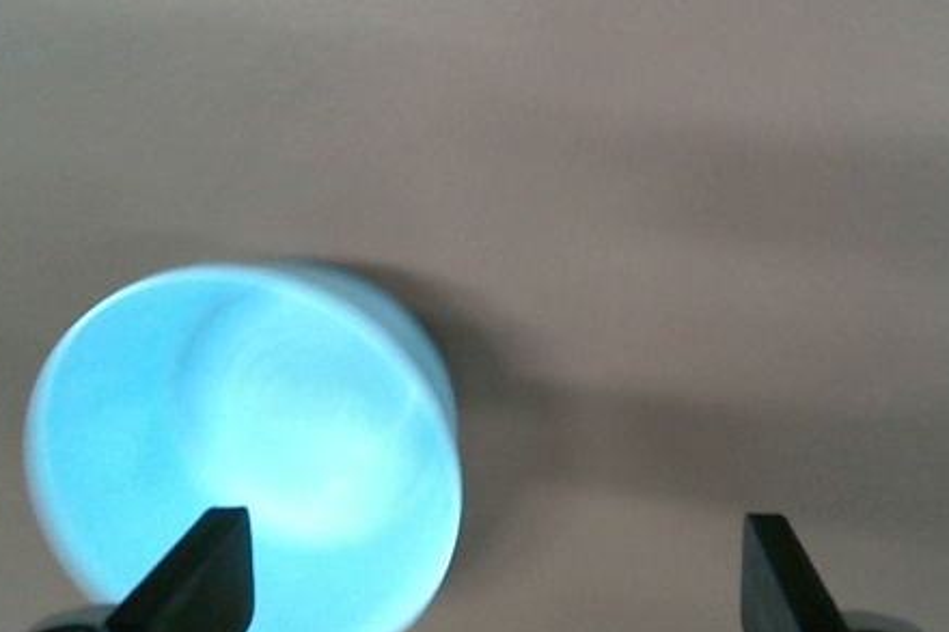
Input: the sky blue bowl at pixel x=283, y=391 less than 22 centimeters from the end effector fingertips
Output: yes
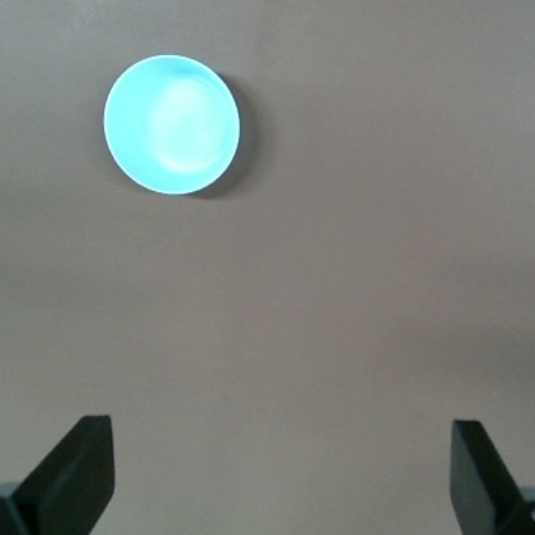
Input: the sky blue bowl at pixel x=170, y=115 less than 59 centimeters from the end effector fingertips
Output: yes
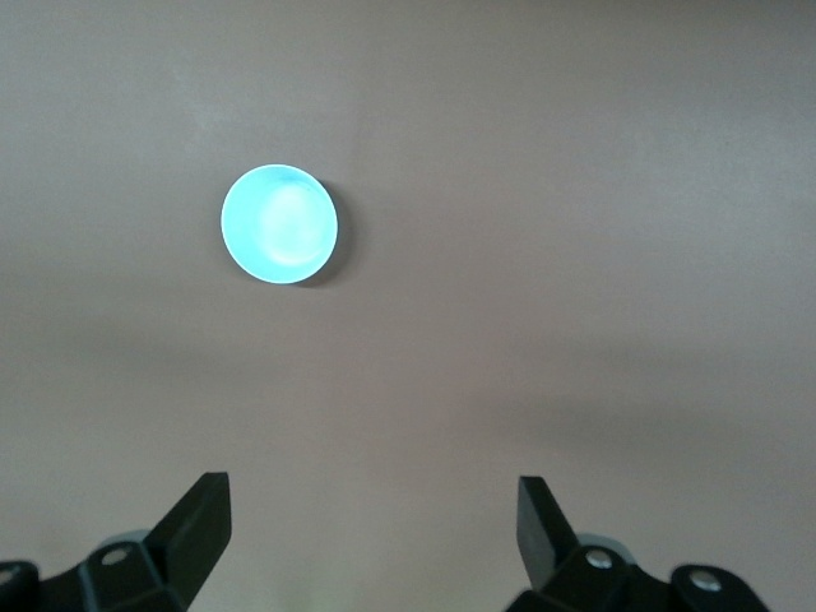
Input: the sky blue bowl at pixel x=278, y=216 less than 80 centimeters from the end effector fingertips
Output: yes
